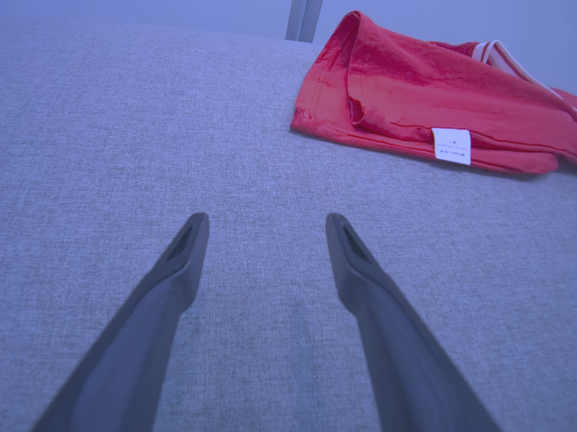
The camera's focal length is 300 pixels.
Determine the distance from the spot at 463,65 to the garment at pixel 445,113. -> 60 millimeters
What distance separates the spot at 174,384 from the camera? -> 109 millimeters
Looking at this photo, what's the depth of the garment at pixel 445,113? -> 241 millimeters
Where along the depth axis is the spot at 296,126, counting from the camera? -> 208 millimeters
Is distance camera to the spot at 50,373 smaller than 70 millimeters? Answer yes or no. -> no
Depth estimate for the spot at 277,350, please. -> 125 millimeters
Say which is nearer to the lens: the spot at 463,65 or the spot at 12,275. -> the spot at 12,275
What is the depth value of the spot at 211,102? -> 213 millimeters
